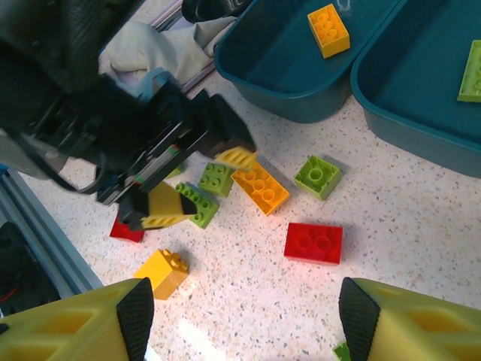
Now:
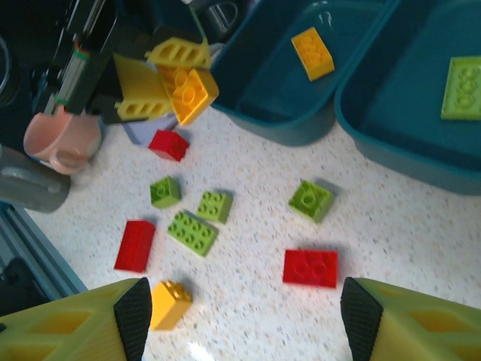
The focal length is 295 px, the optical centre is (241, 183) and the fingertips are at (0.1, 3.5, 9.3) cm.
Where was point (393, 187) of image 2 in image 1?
[403, 168]
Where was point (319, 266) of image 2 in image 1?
[323, 241]
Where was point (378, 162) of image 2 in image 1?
[389, 142]
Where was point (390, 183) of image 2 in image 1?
[400, 163]
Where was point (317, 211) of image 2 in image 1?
[324, 187]
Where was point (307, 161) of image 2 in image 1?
[316, 138]
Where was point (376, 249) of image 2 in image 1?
[381, 228]
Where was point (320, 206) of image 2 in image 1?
[327, 182]
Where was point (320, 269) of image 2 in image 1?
[323, 244]
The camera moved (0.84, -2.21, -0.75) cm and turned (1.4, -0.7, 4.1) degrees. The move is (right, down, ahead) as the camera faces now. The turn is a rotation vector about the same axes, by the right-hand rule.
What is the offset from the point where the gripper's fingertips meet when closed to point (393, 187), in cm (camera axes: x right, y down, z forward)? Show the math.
Same point in image 1: (403, 168)
Lens distortion: small
Without the rotation = (403, 168) rotated by (-1.4, 0.7, -4.1) degrees = (406, 163)
Parallax in y = 163 − 187 = -24 px
Pixels from centre = 163 − 183 = -20 px
Depth = (focal length × move down − pixels from centre × move ahead) ÷ parallax = (295 × (-2.21) − (-20) × (-0.75)) ÷ (-24) = (-651.95 − 15) ÷ (-24) = -666.95 ÷ (-24) = 27.8 cm
Right of the camera = (x − centre x) × depth ÷ focal length = (393 − 241) × 27.8 ÷ 295 = 14.3 cm
Down from the camera = (y − centre y) × depth ÷ focal length = (187 − 183) × 27.8 ÷ 295 = 0.4 cm
From the fingertips = (right, down, depth) − fingertips = (14.3, 0.4, 27.8) − (0.1, 3.5, 9.3) = (14.2, -3.1, 18.5) cm
Between the fingers? no
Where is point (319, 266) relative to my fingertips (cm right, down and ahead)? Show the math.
Same point in image 1: (323, 241)
Lens distortion: small
Without the rotation = (323, 241) rotated by (-1.4, 0.7, -4.1) degrees = (332, 243)
Parallax in y = 243 − 266 = -23 px
Pixels from centre = 243 − 183 = 60 px
Depth = (focal length × move down − pixels from centre × move ahead) ÷ parallax = (295 × (-2.21) − 60 × (-0.75)) ÷ (-23) = (-651.95 − (-45)) ÷ (-23) = -606.95 ÷ (-23) = 26.4 cm
Right of the camera = (x − centre x) × depth ÷ focal length = (319 − 241) × 26.4 ÷ 295 = 7.0 cm
Down from the camera = (y − centre y) × depth ÷ focal length = (266 − 183) × 26.4 ÷ 295 = 7.4 cm
From the fingertips = (right, down, depth) − fingertips = (7.0, 7.4, 26.4) − (0.1, 3.5, 9.3) = (6.9, 3.9, 17.1) cm
Between the fingers? no
